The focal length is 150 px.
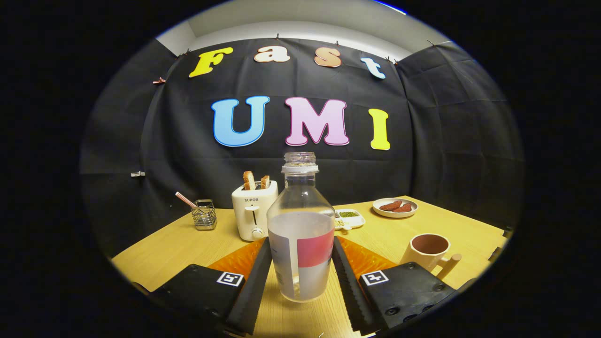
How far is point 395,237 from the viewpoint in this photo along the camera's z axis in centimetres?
34.5

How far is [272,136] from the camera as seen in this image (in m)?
0.69

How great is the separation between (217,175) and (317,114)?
604 millimetres

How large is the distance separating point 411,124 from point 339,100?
2.090 feet

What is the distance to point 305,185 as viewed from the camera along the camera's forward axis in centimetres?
12.1

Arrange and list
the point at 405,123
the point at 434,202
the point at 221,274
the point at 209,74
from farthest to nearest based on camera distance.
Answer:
the point at 405,123 → the point at 434,202 → the point at 209,74 → the point at 221,274

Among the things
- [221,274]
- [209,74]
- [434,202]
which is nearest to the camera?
[221,274]

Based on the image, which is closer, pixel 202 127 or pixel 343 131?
pixel 202 127

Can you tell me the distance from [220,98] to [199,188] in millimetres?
530

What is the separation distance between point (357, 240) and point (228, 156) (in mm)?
648

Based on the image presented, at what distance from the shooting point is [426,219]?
403mm

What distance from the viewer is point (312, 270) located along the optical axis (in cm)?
10.9

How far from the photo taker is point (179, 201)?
602 mm

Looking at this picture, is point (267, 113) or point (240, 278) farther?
point (267, 113)

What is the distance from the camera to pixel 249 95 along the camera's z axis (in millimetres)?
642

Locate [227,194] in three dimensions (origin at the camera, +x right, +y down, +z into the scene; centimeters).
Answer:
(-36.8, 10.7, 66.7)

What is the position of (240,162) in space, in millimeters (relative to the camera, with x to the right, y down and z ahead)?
(-298, -67, 669)

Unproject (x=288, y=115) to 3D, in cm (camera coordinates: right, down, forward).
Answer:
(-8.2, -33.3, 69.7)

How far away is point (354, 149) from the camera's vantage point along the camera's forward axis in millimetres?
796

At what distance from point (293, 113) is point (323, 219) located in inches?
27.84

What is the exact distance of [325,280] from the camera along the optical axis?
0.12m

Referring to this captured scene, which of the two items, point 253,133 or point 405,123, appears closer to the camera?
point 253,133

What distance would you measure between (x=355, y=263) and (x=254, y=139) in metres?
0.69
